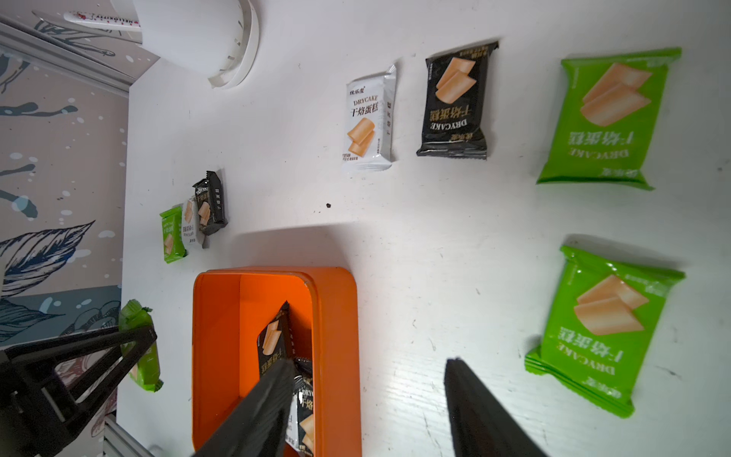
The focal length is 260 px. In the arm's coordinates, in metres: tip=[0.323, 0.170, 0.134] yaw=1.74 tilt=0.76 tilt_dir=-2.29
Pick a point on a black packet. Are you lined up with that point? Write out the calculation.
Black packet: pixel (453, 137)
Spot straight below the gripper: (449, 310)
Error right in the image ≈ 0.011 m
Error up in the image ≈ 0.122 m
Image right, in the arm's axes = (cos(yaw), sin(yaw)) = (cos(1.74), sin(1.74)) = (-0.168, 0.986)
Image up, in the arm's axes = (-sin(yaw), cos(yaw)) = (-0.986, -0.168)
Move = error right × image right + error up × image up = 0.011 × (-0.168, 0.986) + 0.122 × (-0.986, -0.168) = (-0.122, -0.010) m
Target = tip + move = (0.323, 0.170) + (-0.122, -0.010) = (0.201, 0.160) m
Length of the move = √((-0.122)² + (-0.010)²) = 0.122 m
Lined up (within 0.02 m)? 0.122 ≥ 0.02, so no
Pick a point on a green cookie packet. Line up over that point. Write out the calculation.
Green cookie packet: pixel (135, 318)
Spot straight below the gripper: (449, 310)
Error right in the image ≈ -0.241 m
Error up in the image ≈ -0.013 m
Image right, in the arm's axes = (cos(yaw), sin(yaw)) = (cos(1.74), sin(1.74)) = (-0.168, 0.986)
Image up, in the arm's axes = (-sin(yaw), cos(yaw)) = (-0.986, -0.168)
Move = error right × image right + error up × image up = -0.241 × (-0.168, 0.986) + (-0.013) × (-0.986, -0.168) = (0.053, -0.235) m
Target = tip + move = (0.323, 0.170) + (0.053, -0.235) = (0.376, -0.065) m
Length of the move = √(0.053² + (-0.235)²) = 0.241 m
Lined up already (within 0.02 m)? 0.241 ≥ 0.02, so no
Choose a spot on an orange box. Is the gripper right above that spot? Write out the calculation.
Orange box: pixel (240, 297)
Spot straight below the gripper: (449, 310)
Error right in the image ≈ -0.269 m
Error up in the image ≈ -0.014 m (as if seen from straight overhead; perspective puts the point's pixel above the landing spot)
Image right, in the arm's axes = (cos(yaw), sin(yaw)) = (cos(1.74), sin(1.74)) = (-0.168, 0.986)
Image up, in the arm's axes = (-sin(yaw), cos(yaw)) = (-0.986, -0.168)
Move = error right × image right + error up × image up = -0.269 × (-0.168, 0.986) + (-0.014) × (-0.986, -0.168) = (0.059, -0.263) m
Target = tip + move = (0.323, 0.170) + (0.059, -0.263) = (0.382, -0.093) m
Length of the move = √(0.059² + (-0.263)²) = 0.270 m
Lined up (within 0.02 m)? 0.270 ≥ 0.02, so no
